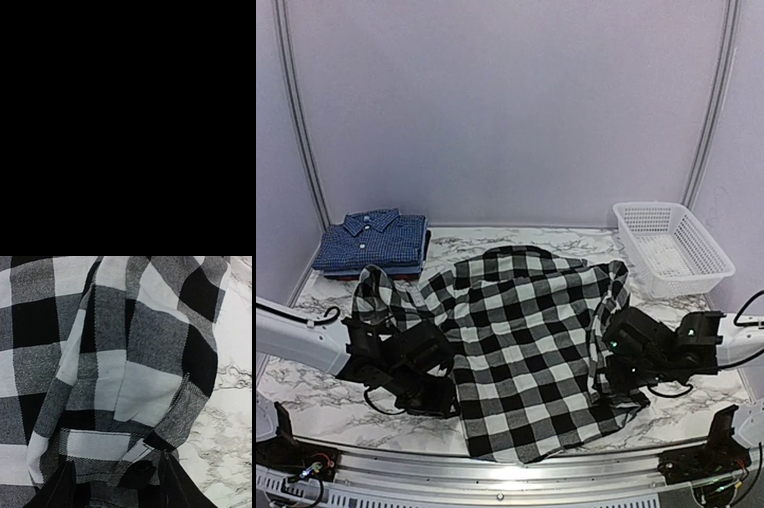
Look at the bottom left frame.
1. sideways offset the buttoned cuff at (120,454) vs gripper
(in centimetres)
0.6 centimeters right
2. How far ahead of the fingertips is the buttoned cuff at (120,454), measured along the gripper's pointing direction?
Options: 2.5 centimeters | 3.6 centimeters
2.5 centimeters
